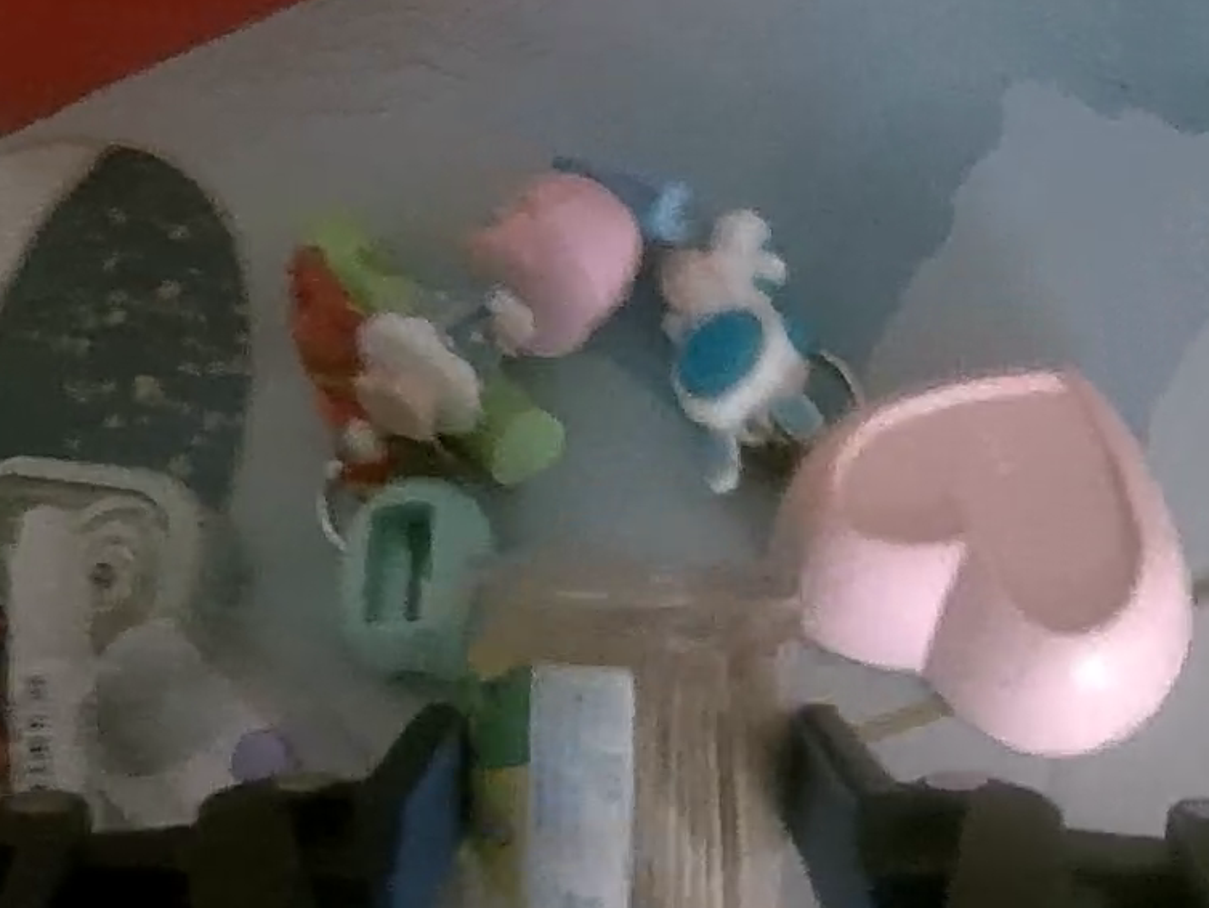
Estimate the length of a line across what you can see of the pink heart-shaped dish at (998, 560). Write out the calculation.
Physical size ≈ 6.0 cm
Edge pixels: (956, 382), (1019, 751)
Size in the image = √((1019 − 956)² + (751 − 382)²) = 374 px
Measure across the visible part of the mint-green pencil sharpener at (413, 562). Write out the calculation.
Physical size ≈ 3.6 cm
Edge pixels: (396, 677), (426, 478)
Size in the image = √((426 − 396)² + (677 − 478)²) = 201 px
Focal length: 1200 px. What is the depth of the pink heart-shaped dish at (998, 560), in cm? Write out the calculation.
Depth = focal length × physical size ÷ size in the image = 1200 × 6.0 ÷ 374 = 19.3 cm
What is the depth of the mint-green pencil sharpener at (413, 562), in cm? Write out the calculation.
Depth = focal length × physical size ÷ size in the image = 1200 × 3.6 ÷ 201 = 21.5 cm
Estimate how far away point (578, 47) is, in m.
0.293
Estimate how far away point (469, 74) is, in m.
0.298
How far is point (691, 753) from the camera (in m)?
0.123
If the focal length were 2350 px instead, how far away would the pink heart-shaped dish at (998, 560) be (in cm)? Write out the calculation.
Depth = focal length × physical size ÷ size in the image = 2350 × 6.0 ÷ 374 = 37.7 cm
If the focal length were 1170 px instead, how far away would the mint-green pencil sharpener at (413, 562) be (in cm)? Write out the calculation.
Depth = focal length × physical size ÷ size in the image = 1170 × 3.6 ÷ 201 = 21.0 cm
